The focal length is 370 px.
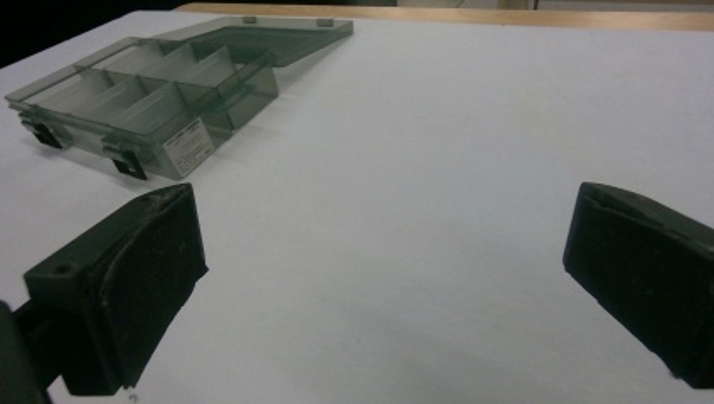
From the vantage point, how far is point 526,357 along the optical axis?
145 millimetres

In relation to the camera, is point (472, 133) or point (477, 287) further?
point (472, 133)

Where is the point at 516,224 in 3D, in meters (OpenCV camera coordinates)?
(0.082, 0.012, 0.188)

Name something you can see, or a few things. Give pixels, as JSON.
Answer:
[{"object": "box", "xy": [143, 93]}]

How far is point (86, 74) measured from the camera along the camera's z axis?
34.5cm

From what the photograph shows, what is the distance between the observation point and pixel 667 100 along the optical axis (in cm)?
24.1

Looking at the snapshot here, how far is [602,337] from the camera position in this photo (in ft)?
0.478

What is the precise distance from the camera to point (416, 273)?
17.9 centimetres

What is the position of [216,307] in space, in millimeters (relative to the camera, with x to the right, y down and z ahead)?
(-70, 53, 184)

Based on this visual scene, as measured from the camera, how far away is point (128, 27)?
561mm

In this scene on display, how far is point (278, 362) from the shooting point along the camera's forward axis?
0.159 metres

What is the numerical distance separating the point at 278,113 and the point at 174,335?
7.66 inches

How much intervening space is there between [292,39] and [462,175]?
290 millimetres

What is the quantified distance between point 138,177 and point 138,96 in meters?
0.096

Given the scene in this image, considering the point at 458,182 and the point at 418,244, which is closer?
the point at 418,244

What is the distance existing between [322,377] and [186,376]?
0.203 feet

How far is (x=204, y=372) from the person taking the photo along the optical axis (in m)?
0.161

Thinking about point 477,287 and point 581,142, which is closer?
point 477,287
